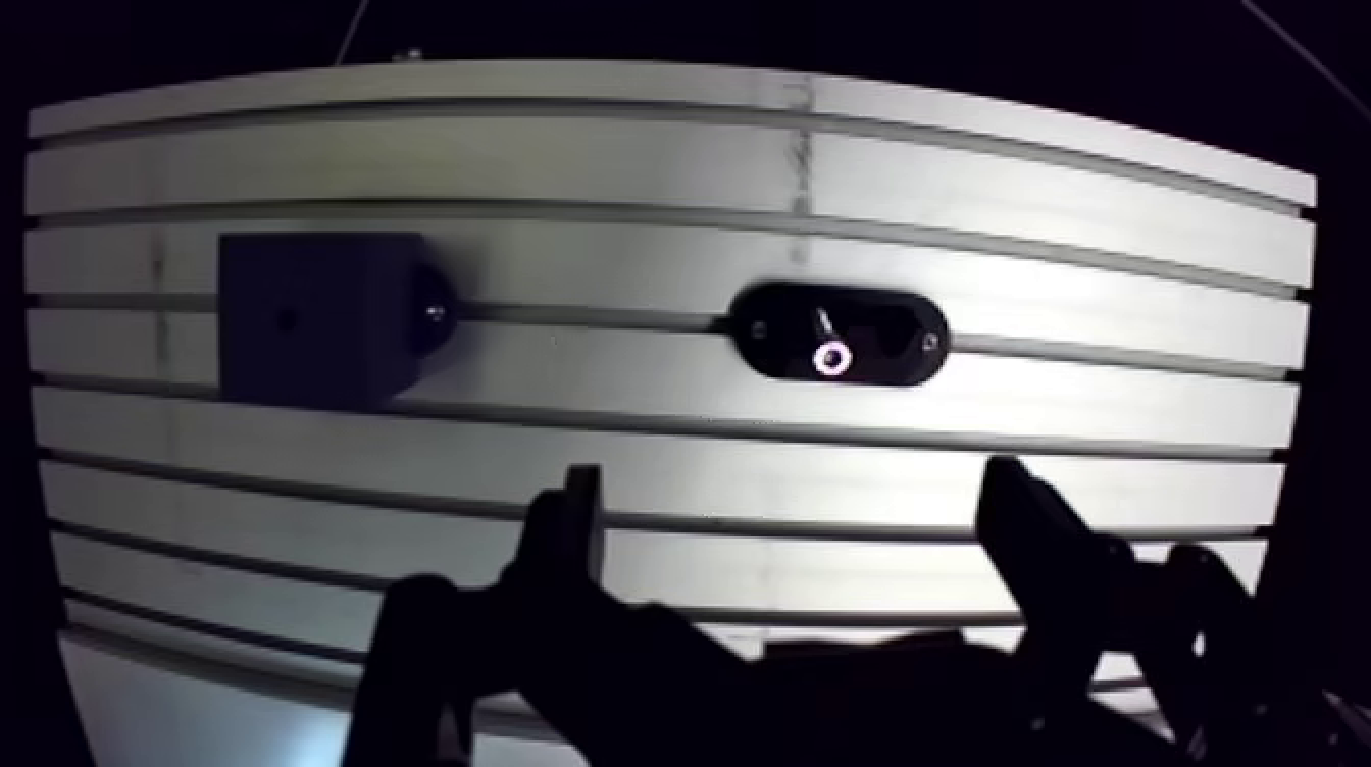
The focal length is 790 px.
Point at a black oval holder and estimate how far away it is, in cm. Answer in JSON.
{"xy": [902, 333], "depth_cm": 33.7}
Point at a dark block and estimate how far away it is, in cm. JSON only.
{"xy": [317, 309], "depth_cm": 30.2}
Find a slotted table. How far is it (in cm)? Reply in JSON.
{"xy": [611, 439], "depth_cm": 38.0}
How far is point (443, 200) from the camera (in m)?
0.366
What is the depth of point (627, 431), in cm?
38.2
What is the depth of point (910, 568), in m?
0.387
